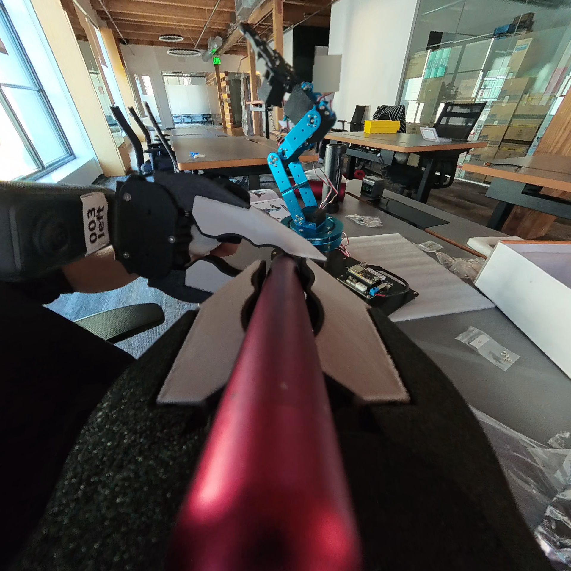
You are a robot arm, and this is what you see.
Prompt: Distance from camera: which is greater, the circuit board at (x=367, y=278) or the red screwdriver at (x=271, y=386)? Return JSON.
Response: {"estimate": "circuit board"}

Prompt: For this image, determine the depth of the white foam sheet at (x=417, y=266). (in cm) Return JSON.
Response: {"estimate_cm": 48.2}

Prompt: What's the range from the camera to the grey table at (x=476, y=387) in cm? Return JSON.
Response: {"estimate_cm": 27.7}

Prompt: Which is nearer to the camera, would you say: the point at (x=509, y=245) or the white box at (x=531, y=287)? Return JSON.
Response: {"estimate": "white box at (x=531, y=287)"}

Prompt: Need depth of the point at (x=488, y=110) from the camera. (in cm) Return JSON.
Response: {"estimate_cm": 343.2}

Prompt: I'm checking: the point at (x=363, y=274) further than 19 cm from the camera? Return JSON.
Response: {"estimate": true}

